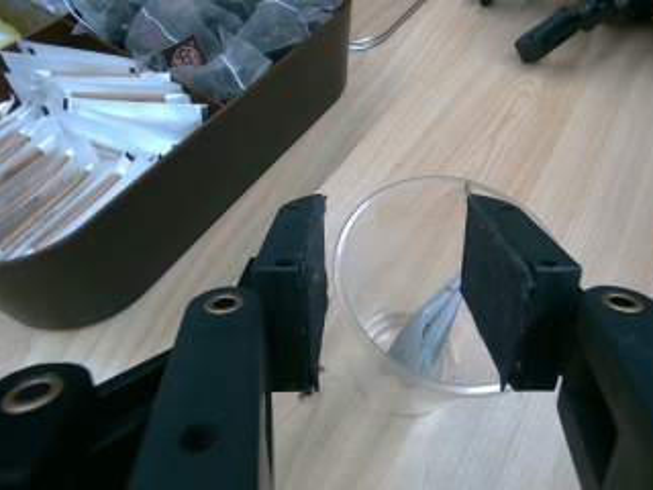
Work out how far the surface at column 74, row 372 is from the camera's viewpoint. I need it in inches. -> 2.6 in.
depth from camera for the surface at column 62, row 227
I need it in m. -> 0.181 m.
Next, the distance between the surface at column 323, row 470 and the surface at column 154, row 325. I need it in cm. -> 10.2 cm.
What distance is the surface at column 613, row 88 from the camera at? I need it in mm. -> 309 mm.
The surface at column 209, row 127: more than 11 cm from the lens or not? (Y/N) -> Y.
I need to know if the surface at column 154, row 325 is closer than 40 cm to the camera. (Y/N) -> Y.
